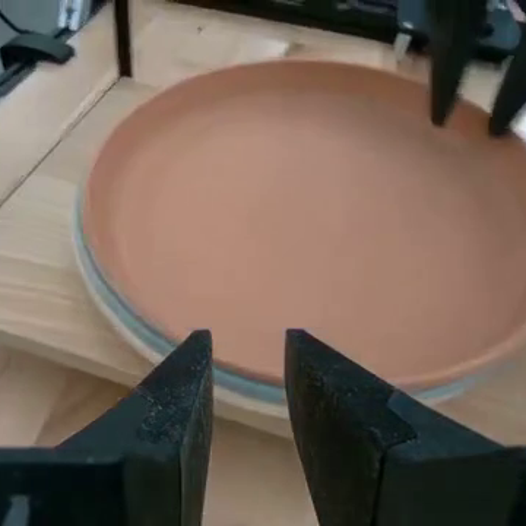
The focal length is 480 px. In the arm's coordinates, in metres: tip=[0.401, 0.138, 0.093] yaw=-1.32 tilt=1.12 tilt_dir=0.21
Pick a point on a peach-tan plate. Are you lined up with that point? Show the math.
Peach-tan plate: at (330, 219)
Where the gripper would land if it went straight down: (212, 499)
Offset right in the image ≈ 0.047 m
Offset up in the image ≈ 0.094 m
Image right, in the arm's axes = (cos(yaw), sin(yaw)) = (cos(-1.32), sin(-1.32)) = (0.248, -0.969)
Image up, in the arm's axes = (-sin(yaw), cos(yaw)) = (0.969, 0.248)
Move = offset right · image right + offset up · image up = 0.047 · (0.248, -0.969) + 0.094 · (0.969, 0.248) = (0.103, -0.022) m
New position = tip + move = (0.401, 0.138) + (0.103, -0.022) = (0.504, 0.116) m
Distance to move = √(0.103² + (-0.022)²) = 0.105 m
Lined up (within 0.02 m)? 0.105 ≥ 0.02, so no
